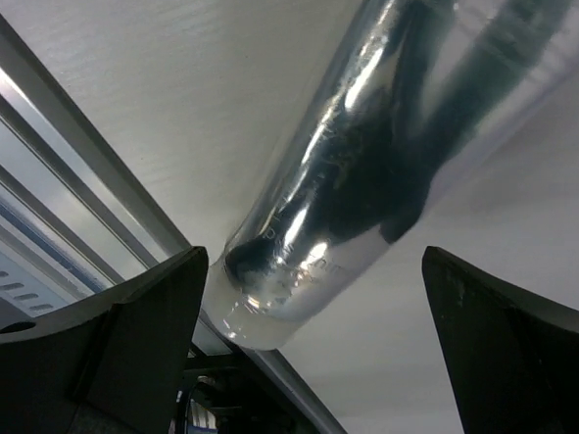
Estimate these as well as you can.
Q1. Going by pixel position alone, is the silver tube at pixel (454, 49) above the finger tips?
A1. yes

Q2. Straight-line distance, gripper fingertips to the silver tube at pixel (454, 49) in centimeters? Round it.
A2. 9 centimetres

